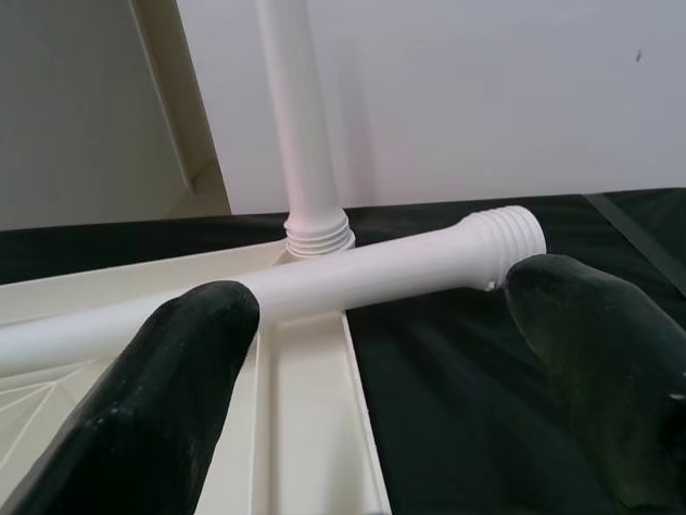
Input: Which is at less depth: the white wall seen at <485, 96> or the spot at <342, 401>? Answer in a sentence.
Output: Checking the white wall seen at <485, 96> against the spot at <342, 401>, the one with less depth is the spot at <342, 401>.
